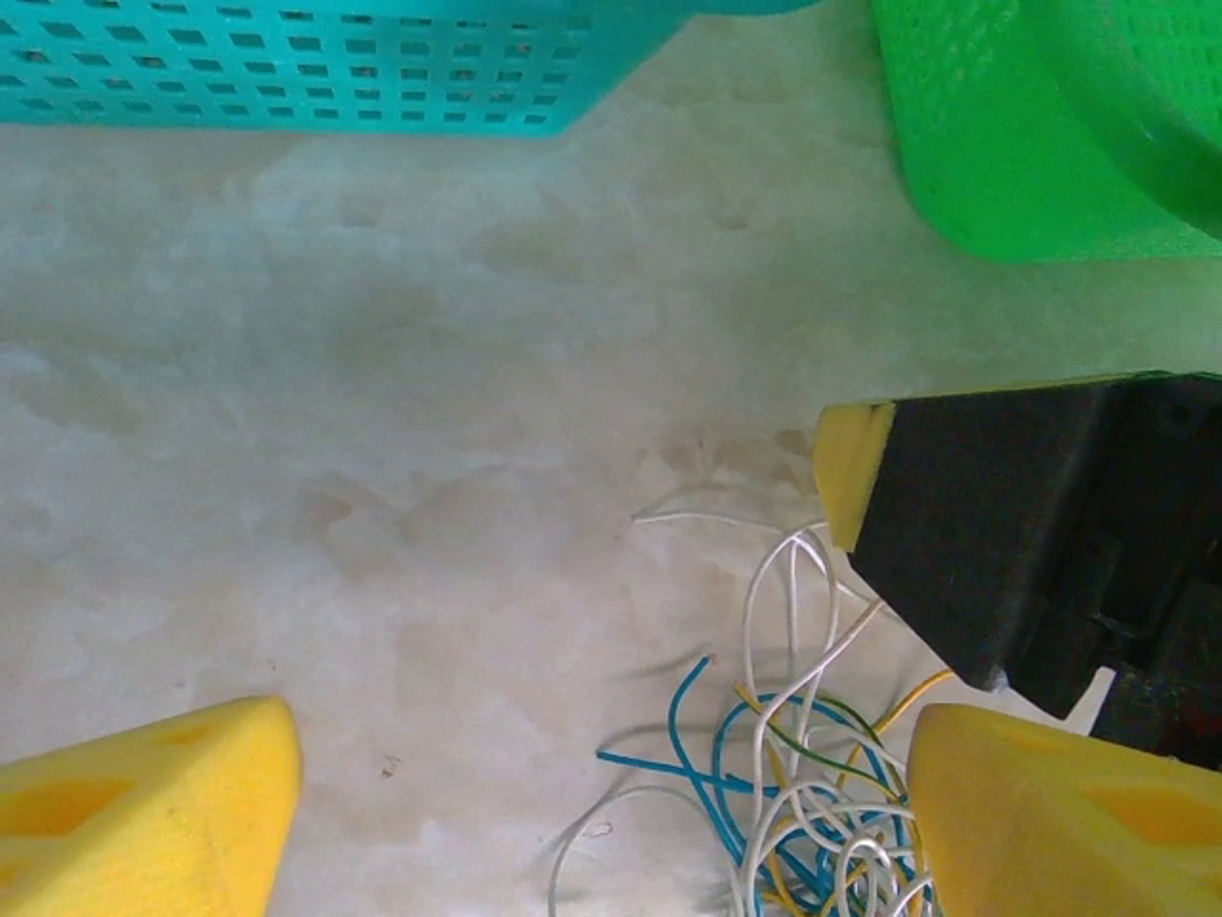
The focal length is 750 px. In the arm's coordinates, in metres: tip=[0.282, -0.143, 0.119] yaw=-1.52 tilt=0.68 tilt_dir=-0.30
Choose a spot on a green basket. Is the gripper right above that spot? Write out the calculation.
Green basket: pixel (1062, 148)
Where the gripper would land: (493, 667)
Offset right in the picture: about 0.123 m
Offset up in the picture: about 0.124 m
Picture right, in the arm's axes = (cos(yaw), sin(yaw)) = (cos(-1.52), sin(-1.52)) = (0.051, -0.999)
Picture up, in the arm's axes = (-sin(yaw), cos(yaw)) = (0.999, 0.051)
Move = offset right * picture right + offset up * picture up = 0.123 * (0.051, -0.999) + 0.124 * (0.999, 0.051) = (0.130, -0.117) m
New position = tip + move = (0.282, -0.143) + (0.130, -0.117) = (0.412, -0.260) m
Length of the move = sqrt(0.130^2 + (-0.117)^2) = 0.175 m
Lined up (within 0.02 m)? 0.175 >= 0.02, so no
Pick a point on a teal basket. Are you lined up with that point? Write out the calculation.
Teal basket: pixel (516, 67)
Where the gripper would land: (493, 667)
Offset right in the picture: about -0.006 m (as if seen from straight overhead; perspective puts the point's pixel right of the landing spot)
Offset up in the picture: about 0.131 m
Picture right, in the arm's axes = (cos(yaw), sin(yaw)) = (cos(-1.52), sin(-1.52)) = (0.051, -0.999)
Picture up, in the arm's axes = (-sin(yaw), cos(yaw)) = (0.999, 0.051)
Move = offset right * picture right + offset up * picture up = -0.006 * (0.051, -0.999) + 0.131 * (0.999, 0.051) = (0.131, 0.013) m
New position = tip + move = (0.282, -0.143) + (0.131, 0.013) = (0.413, -0.130) m
Length of the move = sqrt(0.131^2 + 0.013^2) = 0.132 m
Lined up (within 0.02 m)? 0.132 >= 0.02, so no
